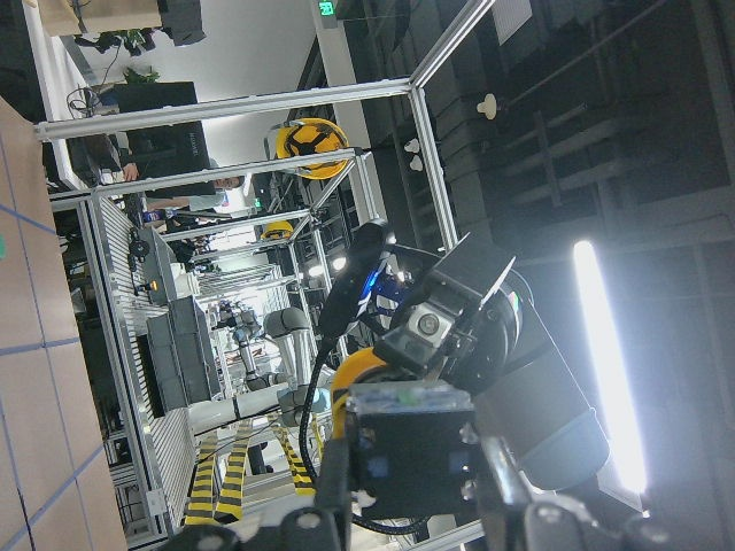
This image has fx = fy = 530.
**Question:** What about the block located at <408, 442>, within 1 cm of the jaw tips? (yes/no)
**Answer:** No.

